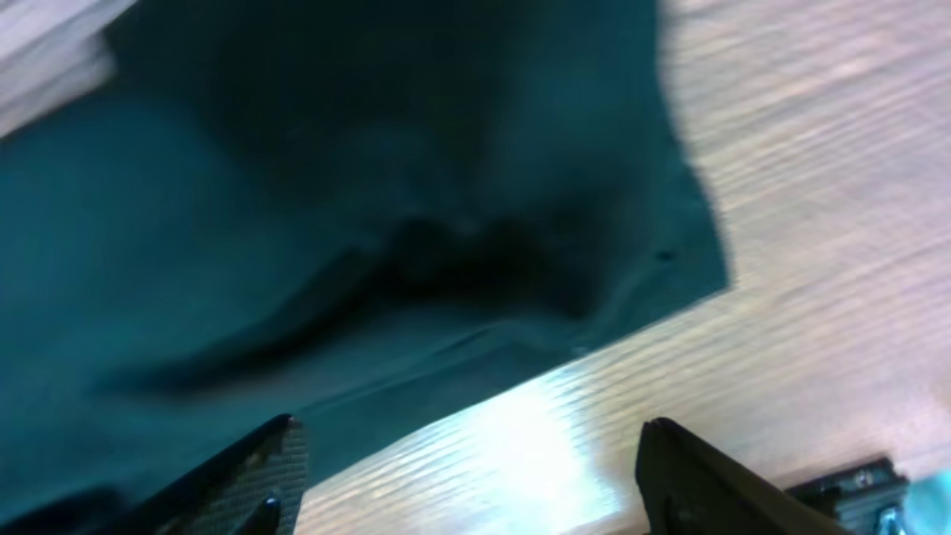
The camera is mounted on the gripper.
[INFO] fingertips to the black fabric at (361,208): 9.2 cm
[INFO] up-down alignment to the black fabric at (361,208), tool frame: 2.2 cm up
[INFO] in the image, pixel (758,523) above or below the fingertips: below
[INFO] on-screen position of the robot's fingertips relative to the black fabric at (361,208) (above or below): below
